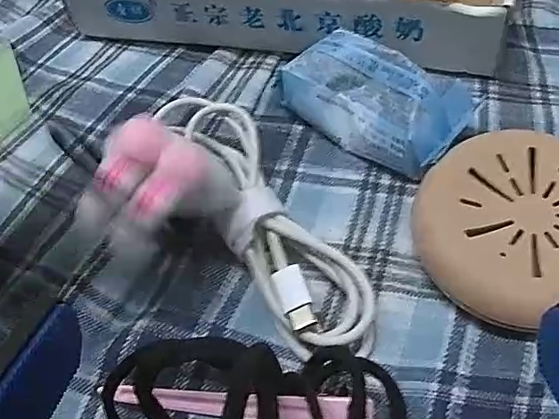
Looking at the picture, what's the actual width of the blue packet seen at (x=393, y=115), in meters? 0.044 m
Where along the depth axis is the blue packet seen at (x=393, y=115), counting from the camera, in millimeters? 206 mm
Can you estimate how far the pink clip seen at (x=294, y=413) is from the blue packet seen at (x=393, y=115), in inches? 4.5 in
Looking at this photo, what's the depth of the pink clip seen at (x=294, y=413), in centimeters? 13.4 cm
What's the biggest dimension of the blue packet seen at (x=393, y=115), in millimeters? 75 mm
